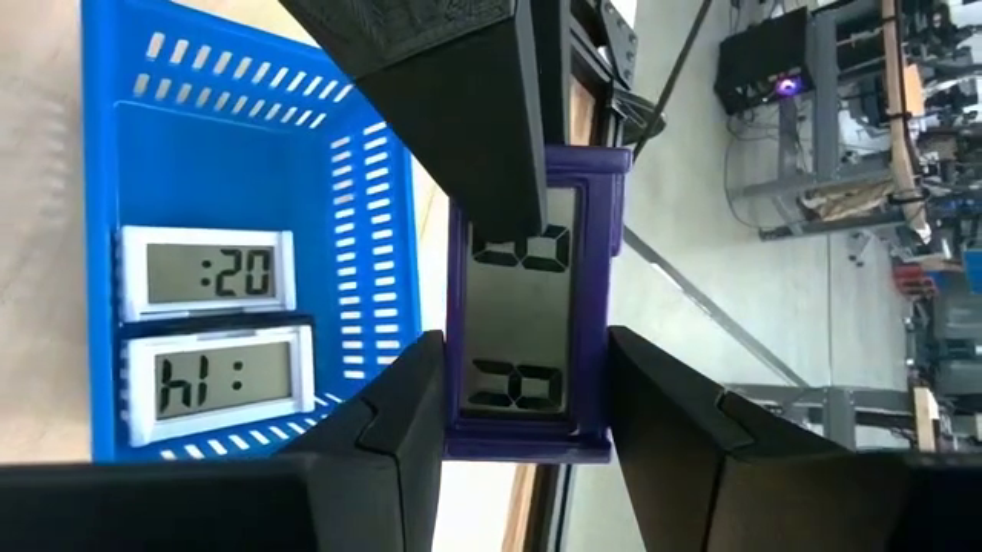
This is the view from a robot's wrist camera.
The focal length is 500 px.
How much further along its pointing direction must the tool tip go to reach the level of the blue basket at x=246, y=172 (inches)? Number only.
5.1

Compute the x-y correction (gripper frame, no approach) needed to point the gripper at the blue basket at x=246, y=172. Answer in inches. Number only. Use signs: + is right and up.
-4.8, 0.8

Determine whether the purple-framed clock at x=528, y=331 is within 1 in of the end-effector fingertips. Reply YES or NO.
YES

